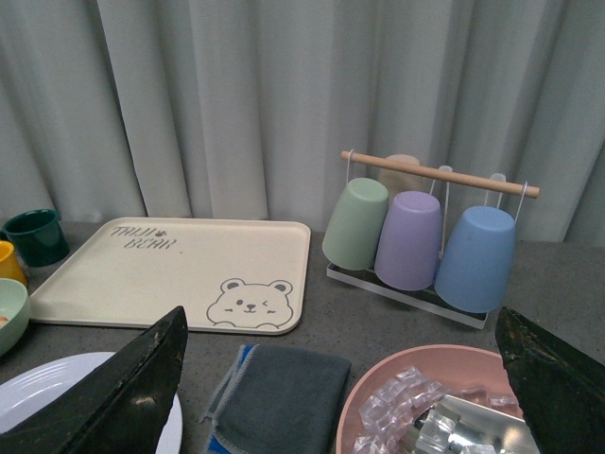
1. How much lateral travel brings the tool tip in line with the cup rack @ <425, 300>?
right 15.2 centimeters
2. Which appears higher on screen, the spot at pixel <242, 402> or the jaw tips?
the jaw tips
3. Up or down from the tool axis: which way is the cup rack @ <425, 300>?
down
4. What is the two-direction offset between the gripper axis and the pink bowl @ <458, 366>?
right 12.7 centimeters; down 19.4 centimeters
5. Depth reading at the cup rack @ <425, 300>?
49.4 centimeters
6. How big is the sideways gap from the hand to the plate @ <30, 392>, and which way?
left 29.5 centimeters
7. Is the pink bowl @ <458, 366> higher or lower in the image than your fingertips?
lower
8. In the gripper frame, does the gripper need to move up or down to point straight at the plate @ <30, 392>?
down
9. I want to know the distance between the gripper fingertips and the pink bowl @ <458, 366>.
27.5 centimeters
